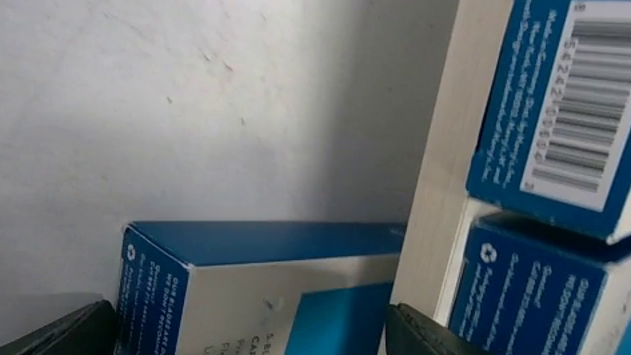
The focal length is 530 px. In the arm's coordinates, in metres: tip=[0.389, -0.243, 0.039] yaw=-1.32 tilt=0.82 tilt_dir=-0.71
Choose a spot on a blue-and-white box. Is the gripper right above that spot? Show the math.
Blue-and-white box: at (586, 151)
Spot straight below the gripper: (247, 311)
Offset right in the picture ≈ 0.036 m
Offset up in the picture ≈ 0.053 m
Picture right, in the arm's axes = (cos(yaw), sin(yaw)) = (cos(-1.32), sin(-1.32)) = (0.248, -0.969)
Picture up, in the arm's axes = (-sin(yaw), cos(yaw)) = (0.969, 0.248)
Move = offset right × picture right + offset up × picture up = 0.036 × (0.248, -0.969) + 0.053 × (0.969, 0.248) = (0.060, -0.022) m
New position = tip + move = (0.389, -0.243) + (0.060, -0.022) = (0.449, -0.265) m
Length of the move = √(0.060² + (-0.022)²) = 0.064 m
Lined up (within 0.02 m)? 0.064 ≥ 0.02, so no
